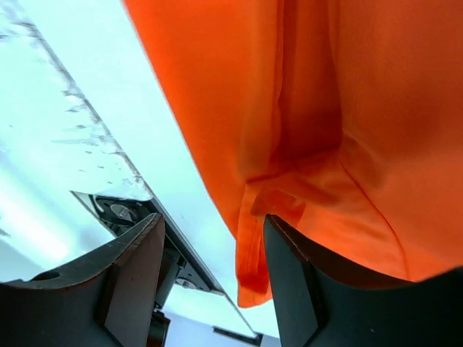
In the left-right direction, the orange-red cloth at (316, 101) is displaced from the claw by 5.0 centimetres to the right.
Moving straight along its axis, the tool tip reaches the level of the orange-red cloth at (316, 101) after 4.2 centimetres.
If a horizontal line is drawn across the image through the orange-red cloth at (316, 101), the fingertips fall below it.
